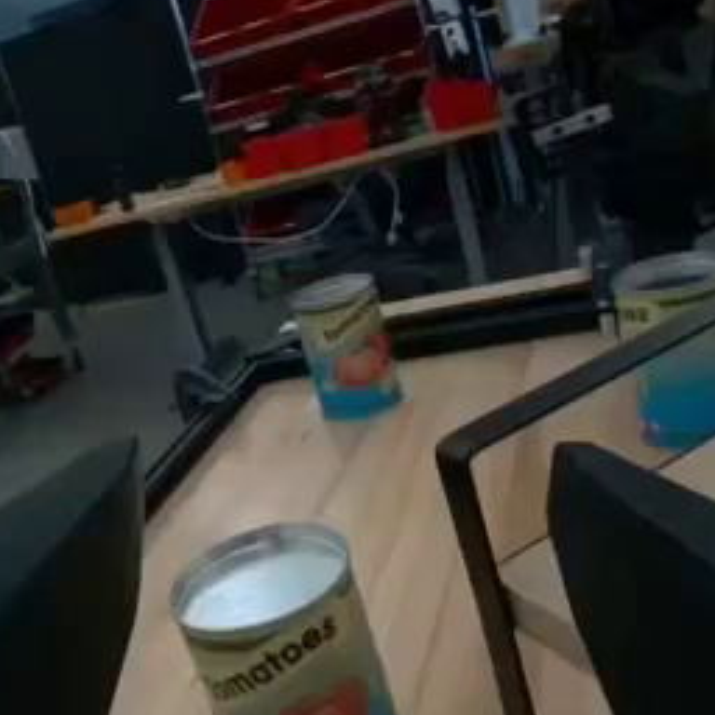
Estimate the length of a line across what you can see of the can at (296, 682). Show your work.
True size ≈ 6.0 cm
Endpoints: (214, 708), (377, 658)
Size in the image = √((377 - 214)² + (708 - 658)²) = 170 px
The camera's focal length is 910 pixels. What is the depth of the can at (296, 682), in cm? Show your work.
Distance from the camera = focal length · true size / size in the image = 910 · 6.0 / 170 = 32.1 cm
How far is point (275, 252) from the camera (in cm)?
382.4
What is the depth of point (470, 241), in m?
3.188
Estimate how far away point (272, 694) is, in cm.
30.5
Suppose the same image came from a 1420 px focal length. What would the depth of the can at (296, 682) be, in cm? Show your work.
Distance from the camera = focal length · true size / size in the image = 1420 · 6.0 / 170 = 50.1 cm
